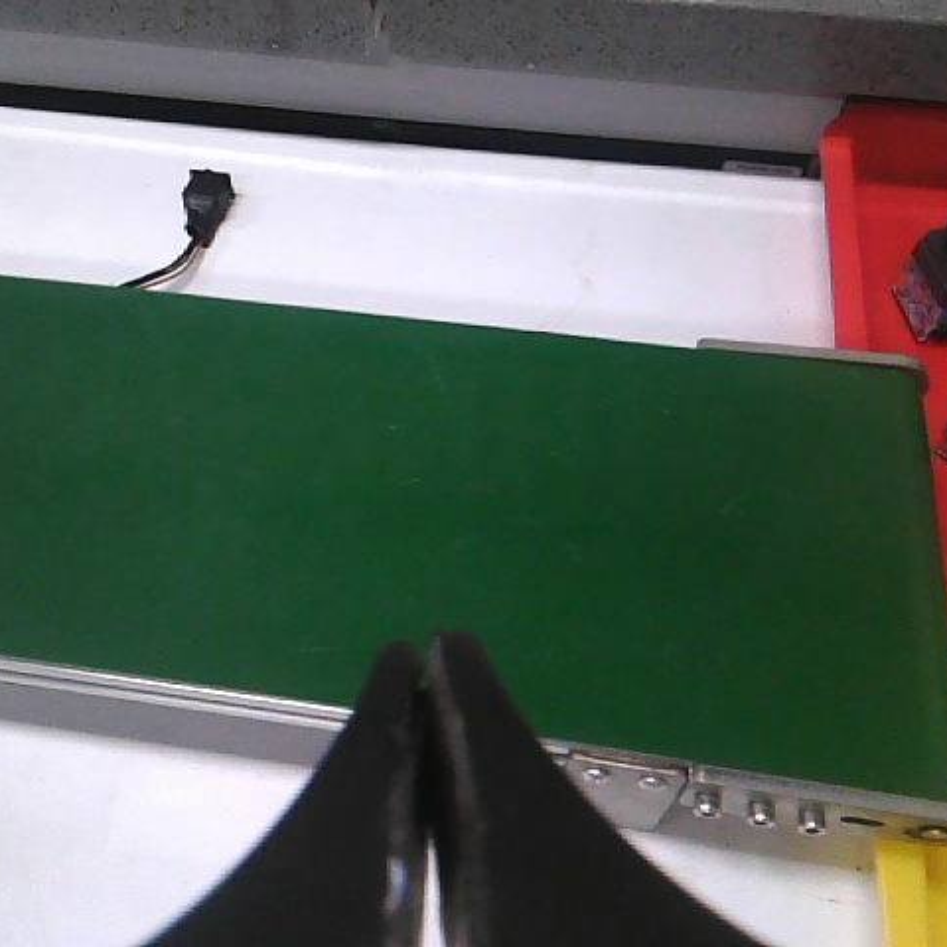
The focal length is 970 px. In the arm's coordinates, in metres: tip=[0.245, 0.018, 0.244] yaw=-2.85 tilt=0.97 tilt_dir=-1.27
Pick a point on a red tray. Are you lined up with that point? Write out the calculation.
Red tray: at (890, 156)
Spot straight below the gripper: (460, 943)
Gap right in the image ≈ 0.216 m
Gap up in the image ≈ 0.338 m
Image right, in the arm's axes = (cos(yaw), sin(yaw)) = (cos(-2.85), sin(-2.85)) = (-0.958, -0.287)
Image up, in the arm's axes = (-sin(yaw), cos(yaw)) = (0.287, -0.958)
Move = gap right × image right + gap up × image up = 0.216 × (-0.958, -0.287) + 0.338 × (0.287, -0.958) = (-0.110, -0.386) m
New position = tip + move = (0.245, 0.018) + (-0.110, -0.386) = (0.135, -0.368) m
Distance to move = √((-0.110)² + (-0.386)²) = 0.401 m
Lined up (within 0.02 m)? 0.401 ≥ 0.02, so no
